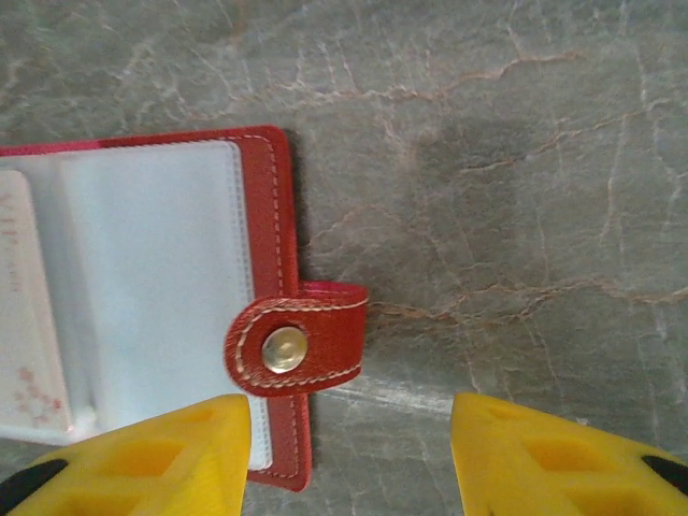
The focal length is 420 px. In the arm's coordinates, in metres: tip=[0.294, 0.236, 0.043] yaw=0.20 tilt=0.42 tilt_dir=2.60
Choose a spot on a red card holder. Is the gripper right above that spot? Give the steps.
Red card holder: at (326, 311)
Spot straight below the gripper: (376, 369)
Offset right in the picture ≈ -0.007 m
Offset up in the picture ≈ 0.023 m
Picture right, in the arm's axes = (cos(yaw), sin(yaw)) = (cos(0.20), sin(0.20)) = (0.980, 0.199)
Picture up, in the arm's axes = (-sin(yaw), cos(yaw)) = (-0.199, 0.980)
Move = offset right × picture right + offset up × picture up = -0.007 × (0.980, 0.199) + 0.023 × (-0.199, 0.980) = (-0.011, 0.021) m
Goal = tip + move = (0.294, 0.236) + (-0.011, 0.021) = (0.283, 0.257) m
Length of the move = √((-0.011)² + 0.021²) = 0.024 m
Lined up (within 0.02 m)? 0.024 ≥ 0.02, so no
